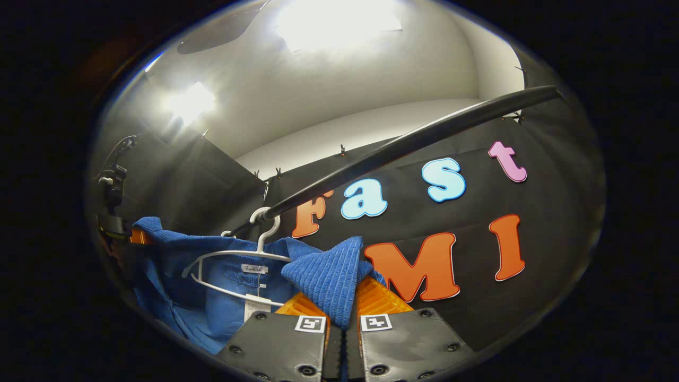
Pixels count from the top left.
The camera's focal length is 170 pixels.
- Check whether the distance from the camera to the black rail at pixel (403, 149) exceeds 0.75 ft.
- nope
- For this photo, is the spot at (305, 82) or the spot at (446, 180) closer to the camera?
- The spot at (446, 180) is in front.
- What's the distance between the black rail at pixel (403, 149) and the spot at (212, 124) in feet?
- Approximately 10.5 ft.
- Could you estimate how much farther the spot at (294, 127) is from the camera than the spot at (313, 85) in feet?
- by 2.0 ft
